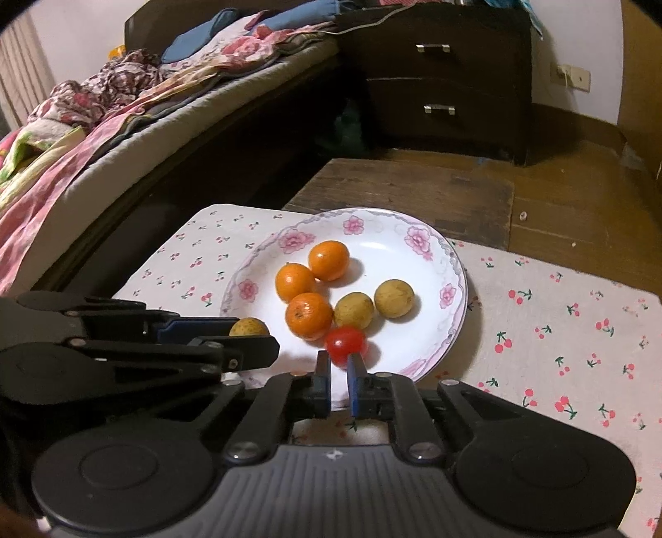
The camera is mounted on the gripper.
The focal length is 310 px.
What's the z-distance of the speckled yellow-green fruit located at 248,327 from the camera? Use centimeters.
17.2 cm
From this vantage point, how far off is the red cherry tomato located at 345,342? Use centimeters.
19.4 cm
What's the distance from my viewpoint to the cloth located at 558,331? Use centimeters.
18.3 cm
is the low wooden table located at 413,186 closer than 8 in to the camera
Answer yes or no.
no
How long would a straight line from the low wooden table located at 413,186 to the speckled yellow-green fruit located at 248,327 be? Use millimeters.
283 mm
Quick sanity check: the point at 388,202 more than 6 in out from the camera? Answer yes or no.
yes
